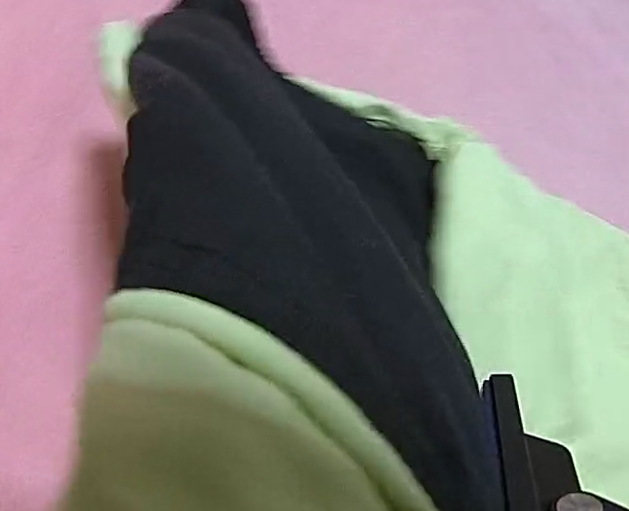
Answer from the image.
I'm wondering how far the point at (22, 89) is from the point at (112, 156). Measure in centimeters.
I get 6.0 centimeters.

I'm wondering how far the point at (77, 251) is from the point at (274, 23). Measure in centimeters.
I get 20.1 centimeters.

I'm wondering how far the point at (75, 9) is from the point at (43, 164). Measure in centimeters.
I get 11.2 centimeters.

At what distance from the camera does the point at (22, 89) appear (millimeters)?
I'd estimate 242 millimeters.

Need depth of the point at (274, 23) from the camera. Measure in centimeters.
34.1 centimeters or so.

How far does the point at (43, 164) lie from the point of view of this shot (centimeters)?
Its depth is about 22.5 centimeters.

